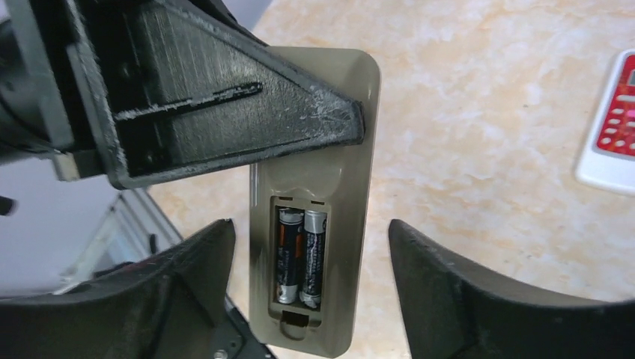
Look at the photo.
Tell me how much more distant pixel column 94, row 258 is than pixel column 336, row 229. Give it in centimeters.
49.1 centimetres
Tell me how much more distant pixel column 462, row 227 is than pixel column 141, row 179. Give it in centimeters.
22.7 centimetres
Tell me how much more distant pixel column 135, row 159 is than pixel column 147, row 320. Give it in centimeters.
3.5 centimetres
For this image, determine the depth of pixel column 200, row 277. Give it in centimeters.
10.5 centimetres
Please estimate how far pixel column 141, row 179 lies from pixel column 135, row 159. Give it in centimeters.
0.7 centimetres
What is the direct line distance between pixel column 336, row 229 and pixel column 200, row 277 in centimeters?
5.1 centimetres
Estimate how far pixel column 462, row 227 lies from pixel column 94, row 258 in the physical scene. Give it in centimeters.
64.9 centimetres
